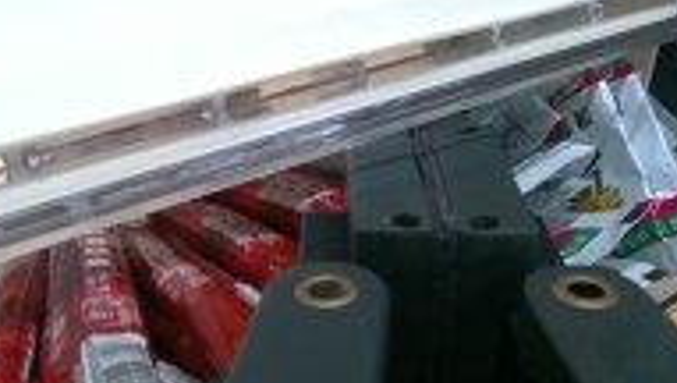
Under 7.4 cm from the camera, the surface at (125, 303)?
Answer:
nope
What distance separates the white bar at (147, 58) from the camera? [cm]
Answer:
Its depth is about 17.1 cm.
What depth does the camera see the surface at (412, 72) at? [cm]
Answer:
That's 20.3 cm.
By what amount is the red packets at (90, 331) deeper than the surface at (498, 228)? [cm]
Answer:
The gap is 6.0 cm.
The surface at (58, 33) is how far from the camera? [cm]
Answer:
About 17.2 cm from the camera.
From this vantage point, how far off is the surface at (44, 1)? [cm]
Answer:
About 18.0 cm from the camera.
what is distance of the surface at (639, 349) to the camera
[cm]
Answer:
I'd estimate 6.7 cm.
